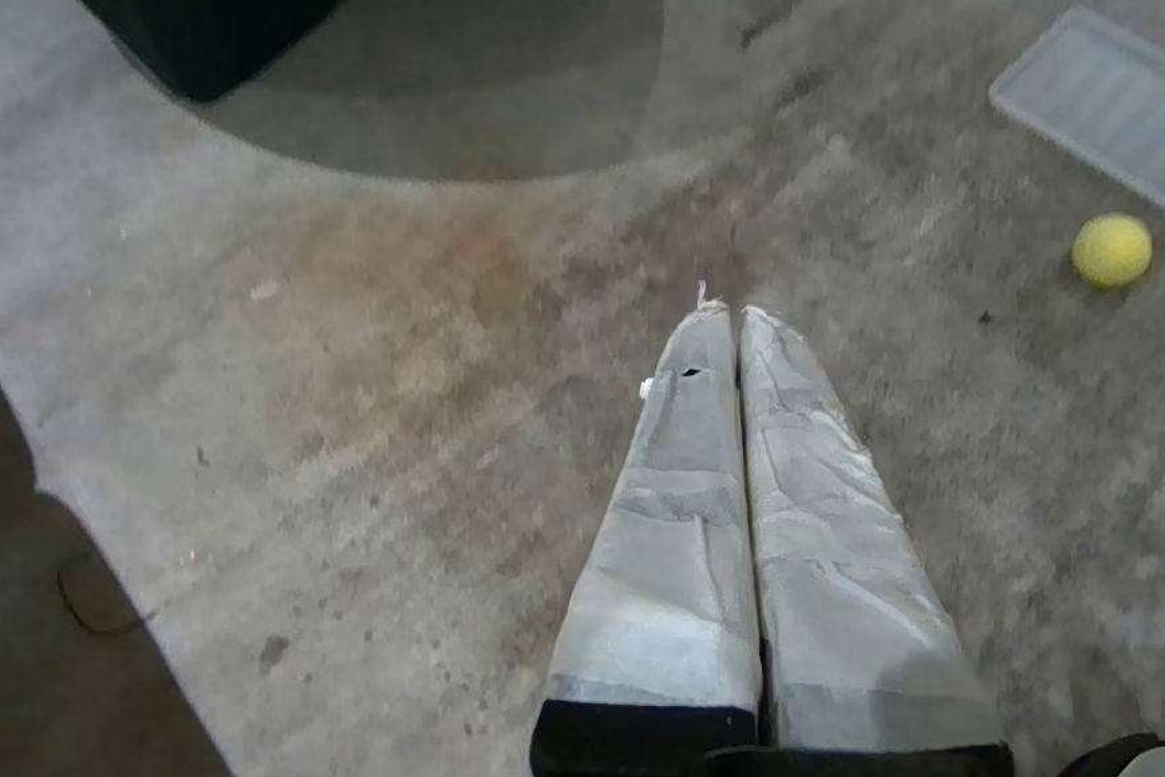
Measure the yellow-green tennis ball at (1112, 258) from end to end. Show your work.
Real size ≈ 6.6 cm
Edge pixels: (1112, 215), (1112, 287)
Size in the image = 287 − 215 = 72 px
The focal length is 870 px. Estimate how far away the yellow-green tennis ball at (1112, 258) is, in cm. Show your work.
Distance from the camera = focal length × real size / size in the image = 870 × 6.6 / 72 = 79.8 cm
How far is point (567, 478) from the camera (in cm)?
75.0
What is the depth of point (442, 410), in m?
0.782
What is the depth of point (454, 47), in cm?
98.3
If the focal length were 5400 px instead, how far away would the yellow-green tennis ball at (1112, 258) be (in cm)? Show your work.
Distance from the camera = focal length × real size / size in the image = 5400 × 6.6 / 72 = 495.0 cm
